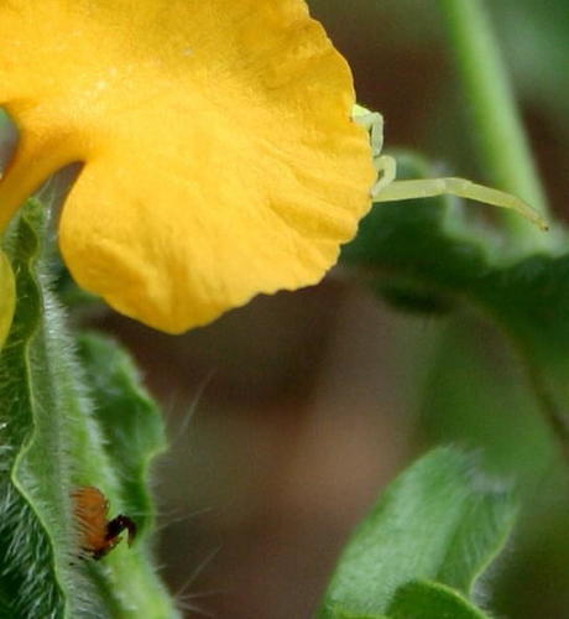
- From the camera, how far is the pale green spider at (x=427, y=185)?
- 10.6 cm
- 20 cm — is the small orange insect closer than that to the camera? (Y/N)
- Y
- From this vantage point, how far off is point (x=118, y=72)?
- 10.3 cm
